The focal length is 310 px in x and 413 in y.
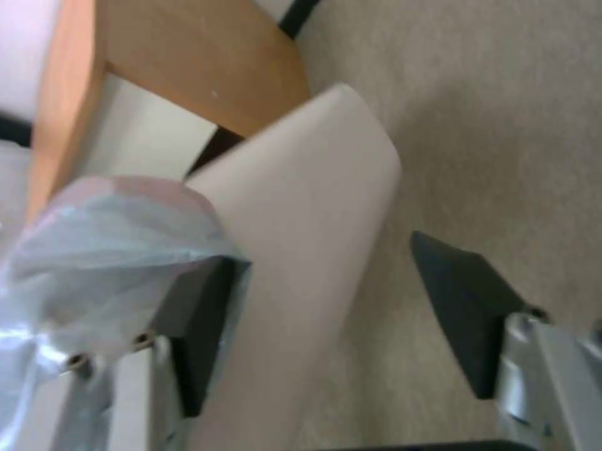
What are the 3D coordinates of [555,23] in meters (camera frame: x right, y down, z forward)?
(0.351, -0.212, 0.418)

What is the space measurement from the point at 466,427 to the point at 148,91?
1.804 ft

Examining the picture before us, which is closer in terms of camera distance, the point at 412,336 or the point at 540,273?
the point at 540,273

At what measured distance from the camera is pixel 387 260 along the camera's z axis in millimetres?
546

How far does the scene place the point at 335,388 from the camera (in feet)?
1.935

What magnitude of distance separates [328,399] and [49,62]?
0.722 metres

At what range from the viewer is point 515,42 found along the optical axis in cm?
44.7

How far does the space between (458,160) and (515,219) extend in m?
0.108

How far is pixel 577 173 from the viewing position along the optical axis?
15.22 inches

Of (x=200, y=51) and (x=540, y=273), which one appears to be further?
(x=200, y=51)

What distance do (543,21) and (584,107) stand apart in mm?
112

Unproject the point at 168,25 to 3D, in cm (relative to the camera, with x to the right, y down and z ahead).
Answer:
(-18.9, -21.5, 42.9)

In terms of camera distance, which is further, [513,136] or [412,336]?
[412,336]

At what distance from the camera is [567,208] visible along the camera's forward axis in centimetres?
39.0

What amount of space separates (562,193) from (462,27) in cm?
25.2

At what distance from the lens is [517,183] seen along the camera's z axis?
0.429 metres

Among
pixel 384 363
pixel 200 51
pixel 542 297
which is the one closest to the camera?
pixel 542 297

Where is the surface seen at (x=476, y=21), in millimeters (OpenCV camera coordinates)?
(282, -250, 488)

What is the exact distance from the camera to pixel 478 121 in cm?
47.2

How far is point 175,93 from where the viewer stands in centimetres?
38.9

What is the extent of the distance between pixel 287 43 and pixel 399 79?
0.300 metres

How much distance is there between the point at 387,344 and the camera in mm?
529

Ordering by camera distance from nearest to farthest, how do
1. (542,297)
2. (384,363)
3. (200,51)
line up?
(542,297), (200,51), (384,363)
